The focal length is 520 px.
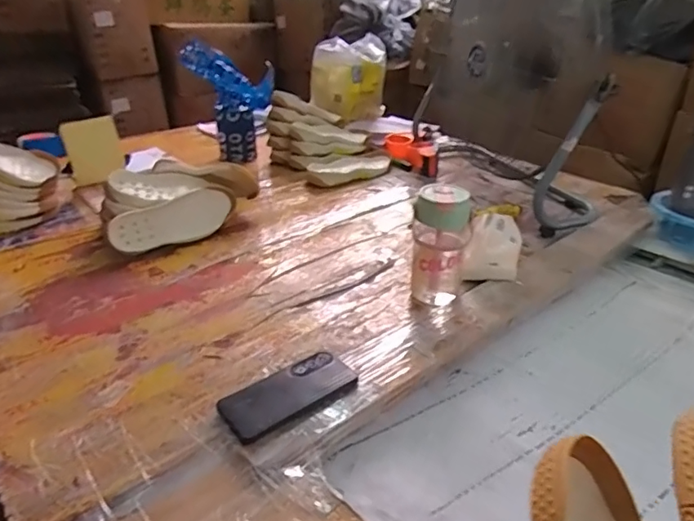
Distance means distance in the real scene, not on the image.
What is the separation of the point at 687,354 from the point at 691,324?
100 mm

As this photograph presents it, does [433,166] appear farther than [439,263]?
Yes

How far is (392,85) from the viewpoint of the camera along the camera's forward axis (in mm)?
2761

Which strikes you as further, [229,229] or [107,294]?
[229,229]

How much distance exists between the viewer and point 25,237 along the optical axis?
3.427 ft

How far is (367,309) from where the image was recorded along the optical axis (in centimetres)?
83.3

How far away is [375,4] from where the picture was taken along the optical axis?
2.615 m

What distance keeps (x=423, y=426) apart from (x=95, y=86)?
8.421 ft

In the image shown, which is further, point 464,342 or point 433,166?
point 433,166

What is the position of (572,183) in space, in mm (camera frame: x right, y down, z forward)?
(578, -197, 1327)

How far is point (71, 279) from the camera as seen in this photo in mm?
916

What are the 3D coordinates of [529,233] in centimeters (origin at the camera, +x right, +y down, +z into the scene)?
(38.4, -5.7, 109.0)

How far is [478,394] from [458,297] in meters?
0.166

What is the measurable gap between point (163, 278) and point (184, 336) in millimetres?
184

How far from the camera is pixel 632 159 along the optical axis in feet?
6.722

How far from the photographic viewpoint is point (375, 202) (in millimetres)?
1233

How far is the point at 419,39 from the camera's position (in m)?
2.706

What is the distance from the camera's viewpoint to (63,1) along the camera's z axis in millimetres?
2336

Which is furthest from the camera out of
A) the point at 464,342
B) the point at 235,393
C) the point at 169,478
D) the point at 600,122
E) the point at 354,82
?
the point at 600,122

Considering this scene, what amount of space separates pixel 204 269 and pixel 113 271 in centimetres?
16.7

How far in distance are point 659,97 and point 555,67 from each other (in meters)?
1.036

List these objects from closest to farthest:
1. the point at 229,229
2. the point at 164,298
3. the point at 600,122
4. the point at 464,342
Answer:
the point at 464,342, the point at 164,298, the point at 229,229, the point at 600,122

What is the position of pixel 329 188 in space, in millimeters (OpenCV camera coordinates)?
(-44, -181, 1301)
